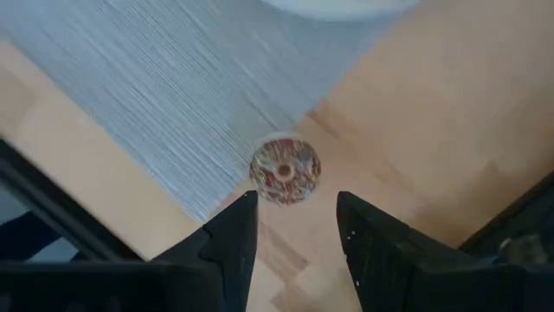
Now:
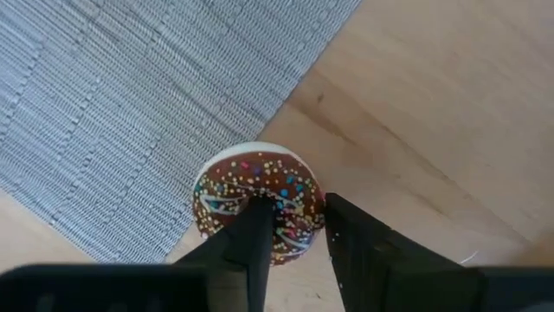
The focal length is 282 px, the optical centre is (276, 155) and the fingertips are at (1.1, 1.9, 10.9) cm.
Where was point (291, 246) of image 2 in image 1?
[301, 191]
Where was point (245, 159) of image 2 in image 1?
[284, 141]
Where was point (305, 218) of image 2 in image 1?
[312, 176]
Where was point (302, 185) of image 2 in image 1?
[313, 159]
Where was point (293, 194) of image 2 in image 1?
[308, 162]
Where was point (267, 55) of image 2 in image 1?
[300, 89]
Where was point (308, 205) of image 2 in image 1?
[314, 169]
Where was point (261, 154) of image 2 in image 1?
[293, 140]
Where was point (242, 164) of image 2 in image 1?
[283, 143]
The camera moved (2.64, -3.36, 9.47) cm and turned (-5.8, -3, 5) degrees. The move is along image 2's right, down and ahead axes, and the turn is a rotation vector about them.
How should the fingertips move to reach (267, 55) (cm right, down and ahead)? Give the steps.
In image 1: (300, 89)
Lens distortion: small
Without the rotation = (300, 89) rotated by (5.8, 3, -5) degrees = (309, 55)
Parallax in x = 309 - 267 = 42 px
Pixels from centre = 309 - 276 = 33 px
Depth = (focal length × move right - pixels from centre × move ahead) / parallax = (282 × 2.64 - 33 × 9.47) / 42 = (744.48 - 312.51) / 42 = 431.97 / 42 = 10.3 cm
Right of the camera = (x - centre x) × depth / focal length = (267 - 276) × 10.3 / 282 = -0.3 cm
Down from the camera = (y - centre y) × depth / focal length = (55 - 155) × 10.3 / 282 = -3.7 cm
From the fingertips = (right, down, depth) - fingertips = (-0.3, -3.7, 10.3) - (1.1, 1.9, 10.9) = (-1.4, -5.6, -0.6) cm
Would the fingertips close on that exact spot? no
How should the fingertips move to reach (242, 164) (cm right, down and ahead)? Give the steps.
In image 1: (283, 143)
Lens distortion: small
Without the rotation = (283, 143) rotated by (5.8, 3, -5) degrees = (296, 113)
Parallax in x = 296 - 242 = 54 px
Pixels from centre = 296 - 276 = 20 px
Depth = (focal length × move right - pixels from centre × move ahead) / parallax = (282 × 2.64 - 20 × 9.47) / 54 = (744.48 - 189.4) / 54 = 555.08 / 54 = 10.3 cm
Right of the camera = (x - centre x) × depth / focal length = (242 - 276) × 10.3 / 282 = -1.2 cm
Down from the camera = (y - centre y) × depth / focal length = (164 - 155) × 10.3 / 282 = 0.3 cm
From the fingertips = (right, down, depth) - fingertips = (-1.2, 0.3, 10.3) - (1.1, 1.9, 10.9) = (-2.3, -1.6, -0.6) cm
Would the fingertips close on that exact spot? maybe
